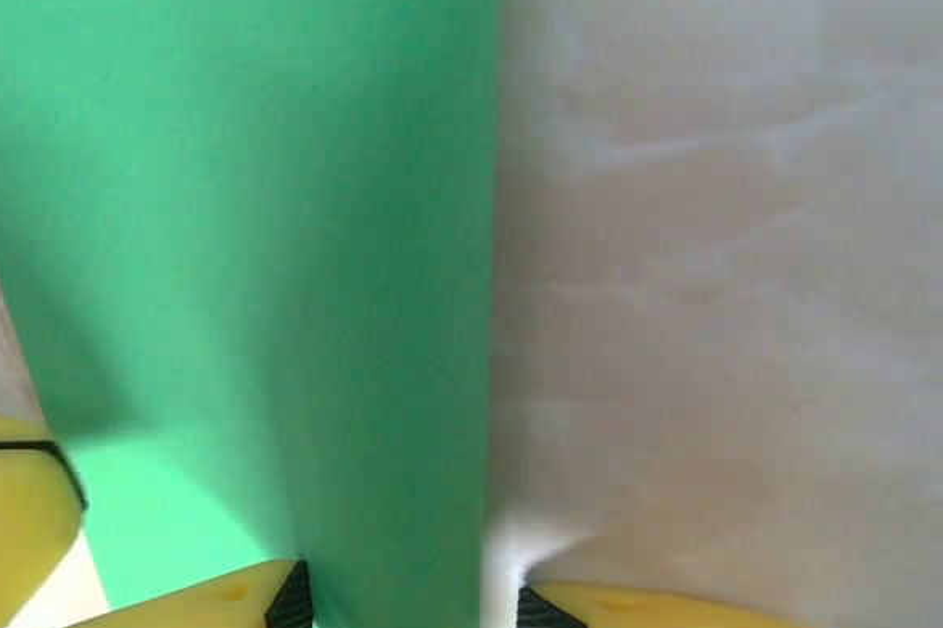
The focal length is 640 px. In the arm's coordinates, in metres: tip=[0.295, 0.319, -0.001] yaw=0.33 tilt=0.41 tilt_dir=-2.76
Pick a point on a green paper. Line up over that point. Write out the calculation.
Green paper: pixel (226, 158)
Going straight down, the gripper lands at: (432, 589)
Offset right in the picture ≈ -0.024 m
Offset up in the picture ≈ 0.061 m
Picture right, in the arm's axes = (cos(yaw), sin(yaw)) = (cos(0.33), sin(0.33)) = (0.946, 0.324)
Picture up, in the arm's axes = (-sin(yaw), cos(yaw)) = (-0.324, 0.946)
Move = offset right × picture right + offset up × picture up = -0.024 × (0.946, 0.324) + 0.061 × (-0.324, 0.946) = (-0.042, 0.050) m
New position = tip + move = (0.295, 0.319) + (-0.042, 0.050) = (0.253, 0.369) m
Distance to move = √((-0.042)² + 0.050²) = 0.065 m
Lined up already (within 0.02 m)? 0.065 ≥ 0.02, so no
